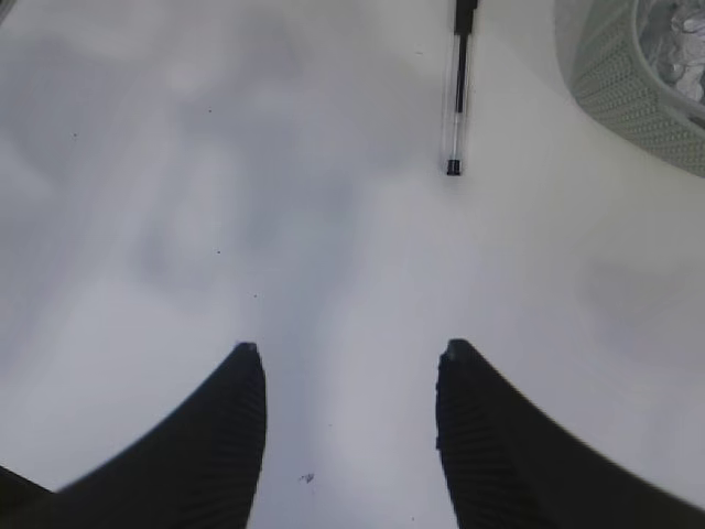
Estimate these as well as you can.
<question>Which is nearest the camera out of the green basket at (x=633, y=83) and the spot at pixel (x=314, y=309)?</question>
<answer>The green basket at (x=633, y=83).</answer>
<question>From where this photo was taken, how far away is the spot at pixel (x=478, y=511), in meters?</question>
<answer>0.091 meters.</answer>
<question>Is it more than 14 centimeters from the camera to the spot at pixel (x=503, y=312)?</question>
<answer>Yes.</answer>
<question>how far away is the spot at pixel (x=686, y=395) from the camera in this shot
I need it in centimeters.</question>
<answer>32.5 centimeters.</answer>
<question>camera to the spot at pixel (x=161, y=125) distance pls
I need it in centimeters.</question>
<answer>31.6 centimeters.</answer>
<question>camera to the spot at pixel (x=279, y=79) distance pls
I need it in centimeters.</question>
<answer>31.9 centimeters.</answer>
